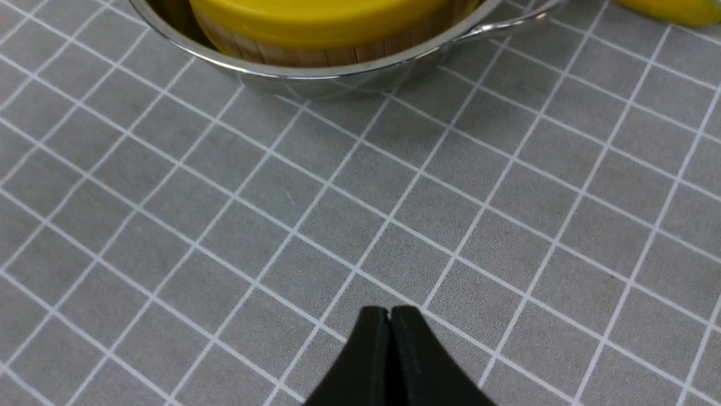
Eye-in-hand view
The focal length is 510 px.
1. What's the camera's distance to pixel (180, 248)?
around 0.336 m
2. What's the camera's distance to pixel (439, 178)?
around 0.345 m
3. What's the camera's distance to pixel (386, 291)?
around 0.318 m
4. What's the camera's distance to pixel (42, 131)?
around 0.375 m
